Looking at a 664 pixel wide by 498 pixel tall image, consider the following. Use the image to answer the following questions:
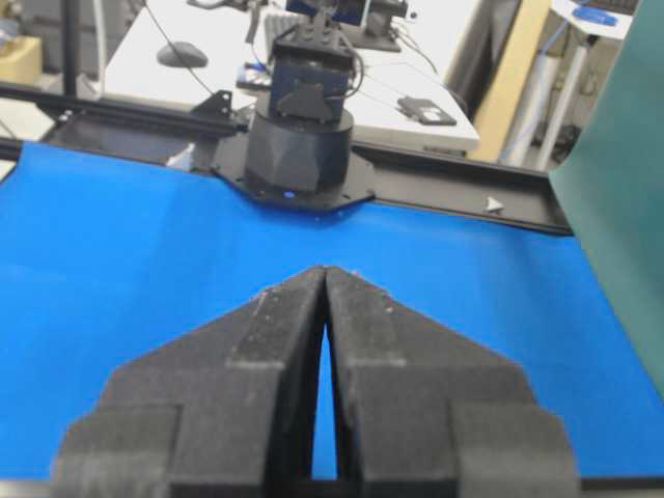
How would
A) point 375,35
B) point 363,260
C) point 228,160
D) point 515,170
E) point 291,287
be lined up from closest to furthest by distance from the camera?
1. point 291,287
2. point 363,260
3. point 228,160
4. point 515,170
5. point 375,35

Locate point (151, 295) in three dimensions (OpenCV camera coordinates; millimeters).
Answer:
(-159, 33, 604)

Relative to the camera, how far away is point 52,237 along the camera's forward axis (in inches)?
25.06

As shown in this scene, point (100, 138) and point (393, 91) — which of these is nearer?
point (100, 138)

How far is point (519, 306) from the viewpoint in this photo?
707 mm

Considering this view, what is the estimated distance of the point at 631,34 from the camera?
85.6 centimetres

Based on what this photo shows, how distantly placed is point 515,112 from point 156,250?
2.21 metres

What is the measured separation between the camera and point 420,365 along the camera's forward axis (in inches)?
3.55

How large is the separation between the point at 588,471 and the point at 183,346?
518 mm

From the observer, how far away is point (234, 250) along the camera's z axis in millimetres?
694

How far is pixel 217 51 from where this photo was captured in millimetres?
1261

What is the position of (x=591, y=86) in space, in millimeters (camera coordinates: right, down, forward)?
(1093, -716, 2802)

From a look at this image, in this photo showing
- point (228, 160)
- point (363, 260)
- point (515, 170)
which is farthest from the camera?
point (515, 170)

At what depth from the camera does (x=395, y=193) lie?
0.86 meters

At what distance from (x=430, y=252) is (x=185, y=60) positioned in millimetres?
646

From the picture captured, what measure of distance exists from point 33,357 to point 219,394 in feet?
1.57

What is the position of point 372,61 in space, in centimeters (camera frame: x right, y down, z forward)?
(9.6, -43.1, 147.7)

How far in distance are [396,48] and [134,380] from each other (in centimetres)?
158.2

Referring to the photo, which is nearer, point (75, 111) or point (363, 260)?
point (363, 260)

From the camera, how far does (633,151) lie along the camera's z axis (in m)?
0.79

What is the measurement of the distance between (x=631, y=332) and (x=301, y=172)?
39.6cm

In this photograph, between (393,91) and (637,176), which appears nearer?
(637,176)

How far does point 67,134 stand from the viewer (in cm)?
82.0
